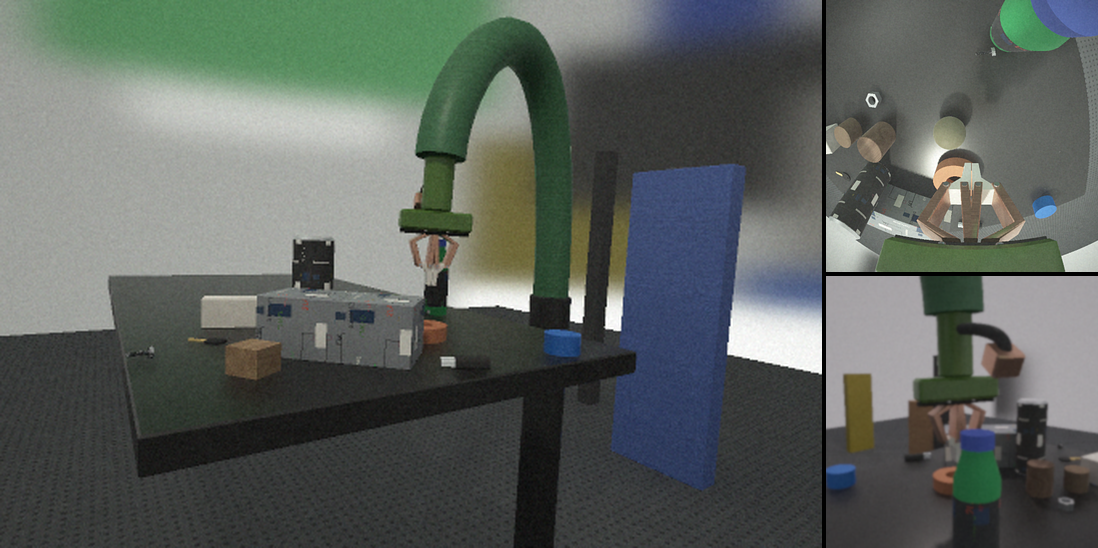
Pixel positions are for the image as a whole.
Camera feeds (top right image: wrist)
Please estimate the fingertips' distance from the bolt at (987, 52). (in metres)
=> approx. 0.126 meters
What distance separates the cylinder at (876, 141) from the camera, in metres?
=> approx. 0.172 meters
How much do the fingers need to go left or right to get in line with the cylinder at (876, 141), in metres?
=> 0.116 meters left
